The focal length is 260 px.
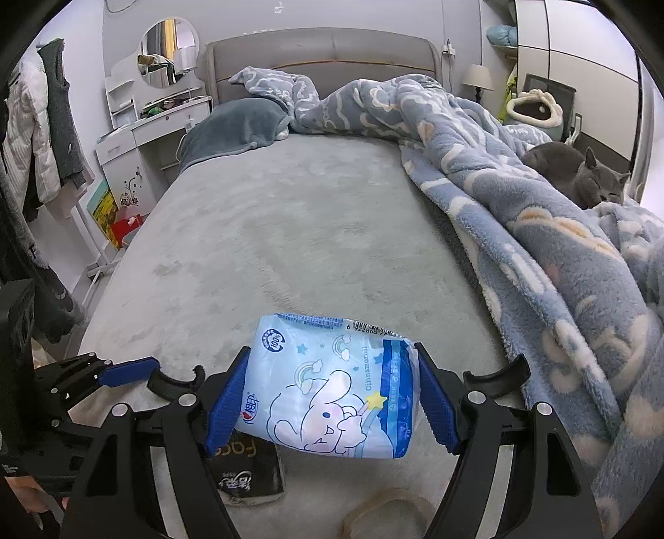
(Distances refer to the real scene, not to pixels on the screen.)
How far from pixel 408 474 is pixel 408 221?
0.288 meters

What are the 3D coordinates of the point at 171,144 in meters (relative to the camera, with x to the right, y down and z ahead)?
(-1.037, -0.875, 1.238)

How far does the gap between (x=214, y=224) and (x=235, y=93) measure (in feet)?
4.131

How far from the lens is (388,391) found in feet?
0.308

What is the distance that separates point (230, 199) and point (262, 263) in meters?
0.208

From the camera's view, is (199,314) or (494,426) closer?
(494,426)

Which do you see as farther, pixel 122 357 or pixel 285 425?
pixel 122 357

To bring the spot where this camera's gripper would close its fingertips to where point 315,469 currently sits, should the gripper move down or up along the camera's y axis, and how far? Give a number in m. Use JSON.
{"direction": "down", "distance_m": 0.078}

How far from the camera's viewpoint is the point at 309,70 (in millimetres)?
1112

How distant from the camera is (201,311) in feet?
0.724

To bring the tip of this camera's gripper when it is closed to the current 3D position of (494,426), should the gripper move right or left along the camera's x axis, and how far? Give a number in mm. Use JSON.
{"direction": "right", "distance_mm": 48}

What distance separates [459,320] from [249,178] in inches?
18.03

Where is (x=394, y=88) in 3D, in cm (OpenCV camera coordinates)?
(17.0, -51.2, 53.0)

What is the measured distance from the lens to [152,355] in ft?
0.601

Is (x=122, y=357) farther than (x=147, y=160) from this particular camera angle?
No

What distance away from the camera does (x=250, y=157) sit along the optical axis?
23.97 inches

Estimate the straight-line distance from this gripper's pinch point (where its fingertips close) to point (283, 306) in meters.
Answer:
0.104

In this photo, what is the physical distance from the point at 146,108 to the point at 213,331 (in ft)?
5.788

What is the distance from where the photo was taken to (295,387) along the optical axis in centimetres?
9.6

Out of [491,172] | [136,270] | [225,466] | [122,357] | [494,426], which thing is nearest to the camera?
[494,426]

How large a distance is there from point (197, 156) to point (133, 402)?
31.59 inches

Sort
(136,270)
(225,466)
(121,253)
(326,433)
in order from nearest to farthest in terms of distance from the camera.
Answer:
(326,433), (225,466), (136,270), (121,253)

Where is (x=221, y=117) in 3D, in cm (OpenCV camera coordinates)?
(-38.3, -56.7, 70.0)

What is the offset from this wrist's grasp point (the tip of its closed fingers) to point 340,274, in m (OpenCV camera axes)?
(0.008, -0.041, 0.121)

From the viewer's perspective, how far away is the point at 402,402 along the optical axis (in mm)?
90

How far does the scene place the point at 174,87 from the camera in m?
1.033

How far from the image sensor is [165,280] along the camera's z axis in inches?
10.16
